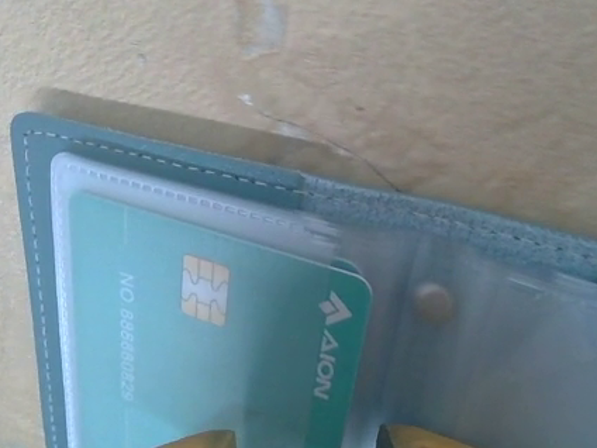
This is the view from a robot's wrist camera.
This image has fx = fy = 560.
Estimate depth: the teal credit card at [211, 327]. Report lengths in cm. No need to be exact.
9

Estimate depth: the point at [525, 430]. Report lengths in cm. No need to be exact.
8

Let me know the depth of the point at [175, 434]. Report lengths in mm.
104

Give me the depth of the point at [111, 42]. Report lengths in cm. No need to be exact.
10

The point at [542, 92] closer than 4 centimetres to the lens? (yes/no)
no

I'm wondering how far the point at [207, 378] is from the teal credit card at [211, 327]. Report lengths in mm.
11

